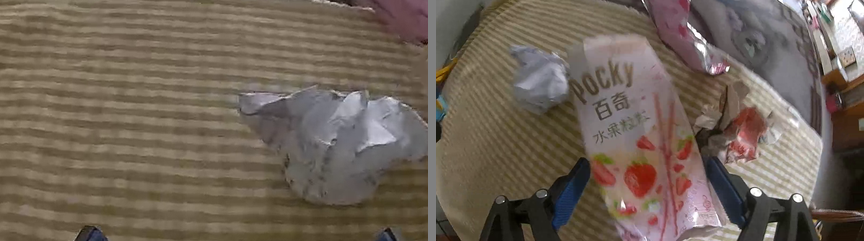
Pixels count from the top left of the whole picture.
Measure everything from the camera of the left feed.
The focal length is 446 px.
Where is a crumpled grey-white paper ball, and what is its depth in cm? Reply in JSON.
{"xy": [334, 141], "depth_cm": 20.1}
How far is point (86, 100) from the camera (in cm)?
24.5
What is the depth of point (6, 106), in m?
0.234
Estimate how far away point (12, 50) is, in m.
0.257
